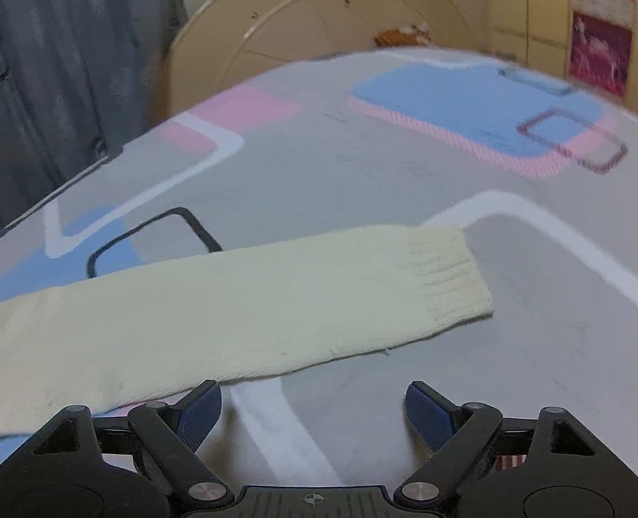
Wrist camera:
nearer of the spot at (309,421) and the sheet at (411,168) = spot at (309,421)
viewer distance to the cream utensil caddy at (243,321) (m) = no cream utensil caddy in this image
